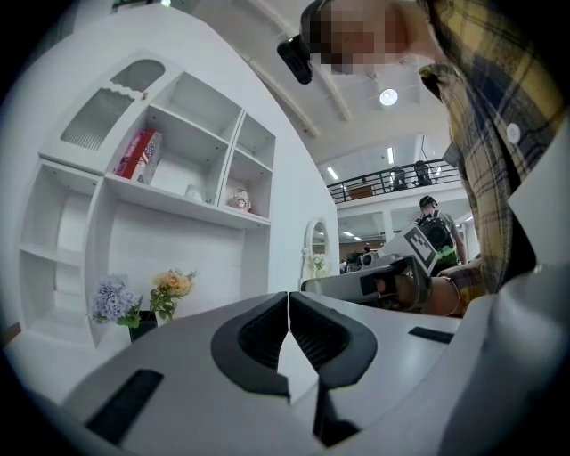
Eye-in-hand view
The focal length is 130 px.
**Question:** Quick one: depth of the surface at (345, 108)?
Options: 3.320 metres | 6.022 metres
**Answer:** 3.320 metres

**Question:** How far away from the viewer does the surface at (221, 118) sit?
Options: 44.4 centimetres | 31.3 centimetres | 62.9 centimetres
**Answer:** 62.9 centimetres

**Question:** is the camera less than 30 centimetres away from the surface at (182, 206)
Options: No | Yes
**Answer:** No

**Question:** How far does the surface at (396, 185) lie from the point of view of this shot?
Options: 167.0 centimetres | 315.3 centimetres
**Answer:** 315.3 centimetres

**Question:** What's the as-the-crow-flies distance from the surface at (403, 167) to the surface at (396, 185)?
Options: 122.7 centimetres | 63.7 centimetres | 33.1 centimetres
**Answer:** 63.7 centimetres

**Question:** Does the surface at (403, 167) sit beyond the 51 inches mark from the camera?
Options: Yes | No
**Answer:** Yes

